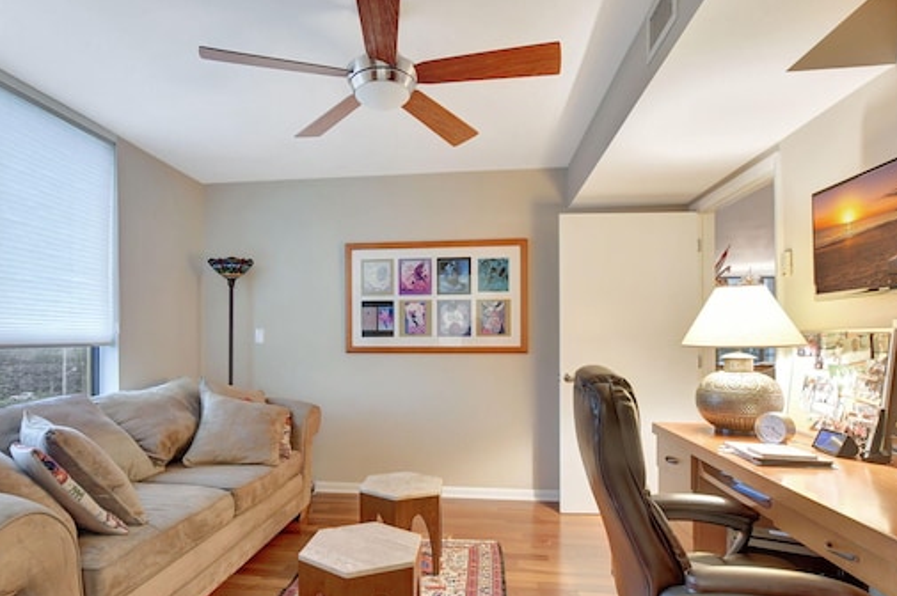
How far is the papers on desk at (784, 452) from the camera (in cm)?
164.6
